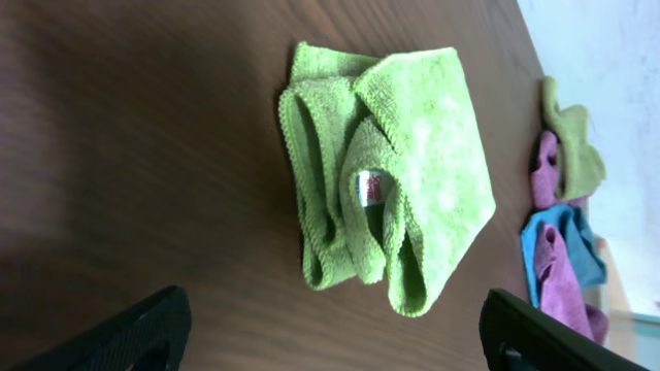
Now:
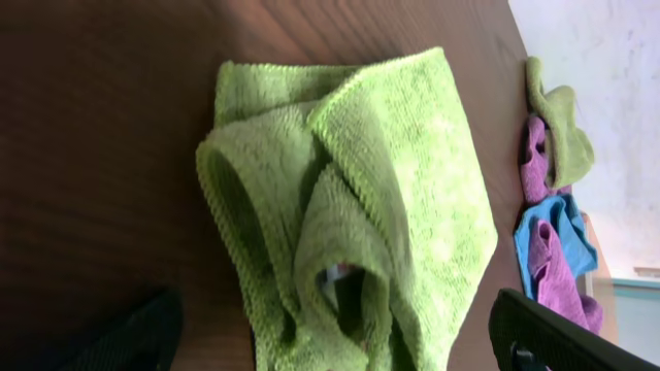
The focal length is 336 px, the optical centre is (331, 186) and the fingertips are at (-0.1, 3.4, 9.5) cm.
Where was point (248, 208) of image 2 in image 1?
[311, 140]
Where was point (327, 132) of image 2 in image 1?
[367, 93]
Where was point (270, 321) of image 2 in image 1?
[318, 224]
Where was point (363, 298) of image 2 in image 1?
[385, 212]
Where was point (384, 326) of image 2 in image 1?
[399, 232]
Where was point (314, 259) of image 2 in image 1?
[357, 165]
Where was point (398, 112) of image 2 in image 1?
[418, 90]
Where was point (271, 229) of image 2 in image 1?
[327, 150]
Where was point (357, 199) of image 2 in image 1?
[386, 137]
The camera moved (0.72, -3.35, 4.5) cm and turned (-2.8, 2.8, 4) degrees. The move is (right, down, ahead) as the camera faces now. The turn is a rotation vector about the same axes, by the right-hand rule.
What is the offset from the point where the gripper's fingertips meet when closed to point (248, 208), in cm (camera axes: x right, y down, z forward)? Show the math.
Same point in image 1: (311, 140)
Lens distortion: small
Without the rotation = (311, 140) rotated by (2.8, -2.8, -4) degrees = (290, 125)
Shift in y = 125 − 208 = -83 px
Pixels from centre = 125 − 186 = -61 px
Depth = (focal length × move down − pixels from centre × move ahead) ÷ shift = (336 × (-3.35) − (-61) × 4.5) ÷ (-83) = (-1125.6 − (-274.5)) ÷ (-83) = -851.1 ÷ (-83) = 10.3 cm
Right of the camera = (x − centre x) × depth ÷ focal length = (248 − 331) × 10.3 ÷ 336 = -2.5 cm
Down from the camera = (y − centre y) × depth ÷ focal length = (208 − 186) × 10.3 ÷ 336 = 0.7 cm
From the fingertips = (right, down, depth) − fingertips = (-2.5, 0.7, 10.3) − (-0.1, 3.4, 9.5) = (-2.4, -2.7, 0.8) cm
Between the fingers? no
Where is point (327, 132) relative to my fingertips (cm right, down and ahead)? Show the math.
Same point in image 1: (367, 93)
Lens distortion: small
Without the rotation = (367, 93) rotated by (2.8, -2.8, -4) degrees = (344, 74)
Shift in y = 74 − 132 = -58 px
Pixels from centre = 74 − 186 = -112 px
Depth = (focal length × move down − pixels from centre × move ahead) ÷ shift = (336 × (-3.35) − (-112) × 4.5) ÷ (-58) = (-1125.6 − (-504)) ÷ (-58) = -621.6 ÷ (-58) = 10.7 cm
Right of the camera = (x − centre x) × depth ÷ focal length = (327 − 331) × 10.7 ÷ 336 = -0.1 cm
Down from the camera = (y − centre y) × depth ÷ focal length = (132 − 186) × 10.7 ÷ 336 = -1.7 cm
From the fingertips = (right, down, depth) − fingertips = (-0.1, -1.7, 10.7) − (-0.1, 3.4, 9.5) = (0.0, -5.1, 1.2) cm
Between the fingers? no
